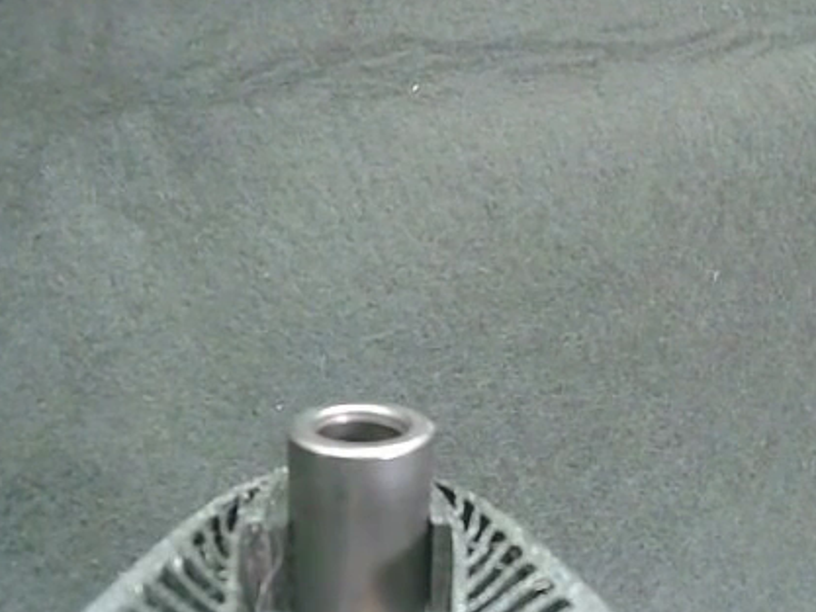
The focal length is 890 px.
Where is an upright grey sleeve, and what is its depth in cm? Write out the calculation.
Position in the image: (359, 481)
Endpoints: (274, 551), (430, 555)
Apparent size = sqrt((430 - 274)^2 + (555 - 551)^2) = 156 px
Physical size ≈ 2.1 cm
Distance = focal length * physical size / apparent size = 890 * 2.1 / 156 = 12.0 cm
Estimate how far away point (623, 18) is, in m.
0.269
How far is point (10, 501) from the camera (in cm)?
16.1
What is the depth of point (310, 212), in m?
0.206
